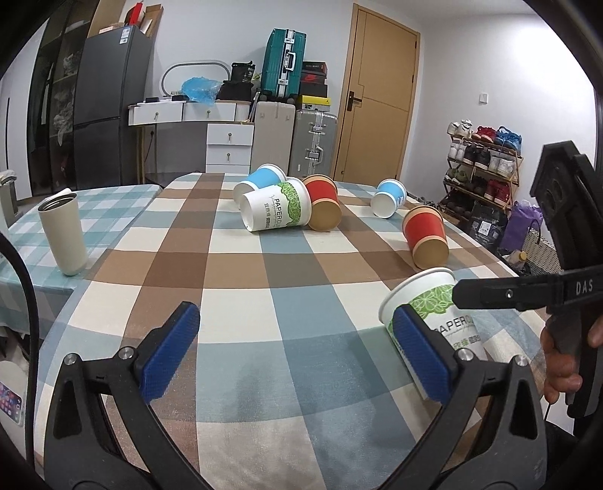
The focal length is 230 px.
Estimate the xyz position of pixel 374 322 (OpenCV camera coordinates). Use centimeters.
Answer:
(7.3, 8.0, 19.8)

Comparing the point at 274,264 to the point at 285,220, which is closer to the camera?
the point at 274,264

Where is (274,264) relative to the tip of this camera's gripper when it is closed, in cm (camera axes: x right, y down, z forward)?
(-2.4, -0.3, 13.4)

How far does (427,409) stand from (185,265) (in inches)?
10.50

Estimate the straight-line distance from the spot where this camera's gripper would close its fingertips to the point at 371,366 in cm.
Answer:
9.1

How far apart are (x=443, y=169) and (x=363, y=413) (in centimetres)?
246.2

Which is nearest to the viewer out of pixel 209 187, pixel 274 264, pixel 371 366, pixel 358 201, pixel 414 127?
pixel 371 366

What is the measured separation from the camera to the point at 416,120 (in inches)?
88.33

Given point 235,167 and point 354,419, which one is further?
point 235,167

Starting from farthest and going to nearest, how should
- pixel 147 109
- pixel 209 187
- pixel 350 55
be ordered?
1. pixel 350 55
2. pixel 147 109
3. pixel 209 187

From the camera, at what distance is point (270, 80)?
1.47 m

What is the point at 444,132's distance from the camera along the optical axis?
185.5 centimetres

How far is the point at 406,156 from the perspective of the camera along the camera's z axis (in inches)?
97.40

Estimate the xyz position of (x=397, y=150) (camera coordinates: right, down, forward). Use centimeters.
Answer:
(120.8, -101.8, 243.4)

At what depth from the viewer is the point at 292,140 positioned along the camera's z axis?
5.526 feet

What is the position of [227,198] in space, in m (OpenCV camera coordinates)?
(-0.133, -0.074, 0.433)

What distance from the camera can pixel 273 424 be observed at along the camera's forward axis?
0.347 ft

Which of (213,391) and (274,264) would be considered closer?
(213,391)

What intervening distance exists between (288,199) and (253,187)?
76 millimetres

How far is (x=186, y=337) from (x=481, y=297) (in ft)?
0.54

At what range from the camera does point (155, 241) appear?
26.4 cm

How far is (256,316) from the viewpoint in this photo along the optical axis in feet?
0.62

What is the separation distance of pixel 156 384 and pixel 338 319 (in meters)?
0.16

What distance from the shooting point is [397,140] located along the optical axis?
2.37 metres

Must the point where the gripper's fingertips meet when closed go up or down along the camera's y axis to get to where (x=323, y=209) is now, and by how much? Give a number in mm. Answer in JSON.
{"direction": "up", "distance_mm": 74}

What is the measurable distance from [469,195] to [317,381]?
1.98 m

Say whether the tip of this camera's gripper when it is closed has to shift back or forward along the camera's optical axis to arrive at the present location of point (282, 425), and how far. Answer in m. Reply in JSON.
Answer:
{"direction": "back", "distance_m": 0.024}
